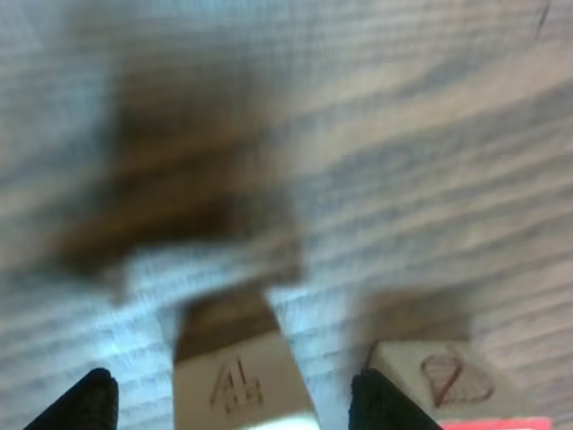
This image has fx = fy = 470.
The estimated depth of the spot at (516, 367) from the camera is 145 mm.
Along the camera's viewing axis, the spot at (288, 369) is 106 mm out.
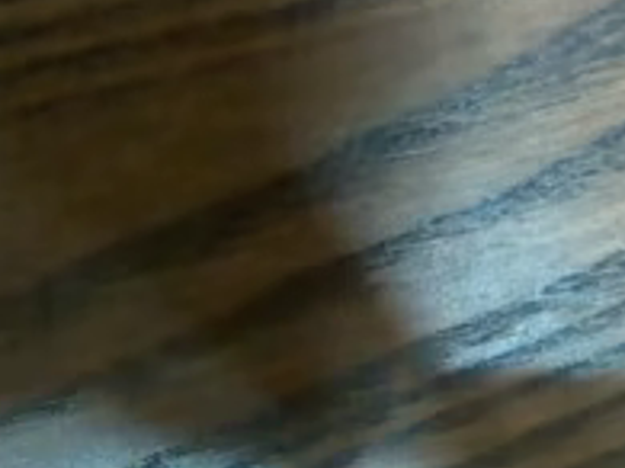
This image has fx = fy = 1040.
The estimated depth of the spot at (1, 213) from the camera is 95 mm.
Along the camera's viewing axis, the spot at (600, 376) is 106 mm out.
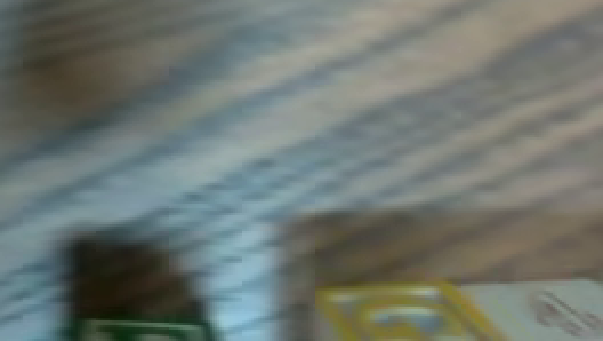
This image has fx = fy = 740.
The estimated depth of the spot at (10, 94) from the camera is 126 mm.
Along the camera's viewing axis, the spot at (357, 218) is 152 mm out.
